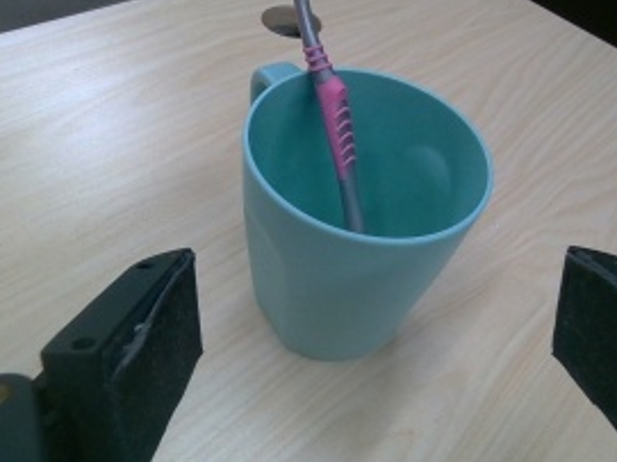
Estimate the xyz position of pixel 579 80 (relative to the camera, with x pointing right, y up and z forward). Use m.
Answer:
(0.232, 0.129, 0.414)

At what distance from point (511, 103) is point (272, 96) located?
262 mm

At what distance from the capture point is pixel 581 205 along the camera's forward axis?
1.029ft

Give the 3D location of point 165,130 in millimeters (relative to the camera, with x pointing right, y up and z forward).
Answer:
(-87, 61, 307)

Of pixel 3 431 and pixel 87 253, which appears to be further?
pixel 87 253

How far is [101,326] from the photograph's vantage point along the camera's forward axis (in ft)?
0.226

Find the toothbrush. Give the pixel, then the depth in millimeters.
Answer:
(333, 114), 186 millimeters

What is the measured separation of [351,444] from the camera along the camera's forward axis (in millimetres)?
203

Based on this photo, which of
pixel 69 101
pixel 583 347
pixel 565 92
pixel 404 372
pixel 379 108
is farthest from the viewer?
pixel 565 92

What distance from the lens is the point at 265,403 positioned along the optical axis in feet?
0.687

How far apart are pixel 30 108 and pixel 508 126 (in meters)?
0.318

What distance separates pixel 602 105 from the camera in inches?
15.48

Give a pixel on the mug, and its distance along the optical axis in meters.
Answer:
(349, 281), 0.161 meters

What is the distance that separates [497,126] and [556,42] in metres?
0.166

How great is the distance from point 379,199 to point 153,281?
16.3cm

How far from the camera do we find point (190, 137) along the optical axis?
0.306 meters

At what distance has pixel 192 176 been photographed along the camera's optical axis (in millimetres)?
287

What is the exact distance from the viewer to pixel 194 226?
0.264 meters

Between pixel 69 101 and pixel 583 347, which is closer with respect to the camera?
pixel 583 347
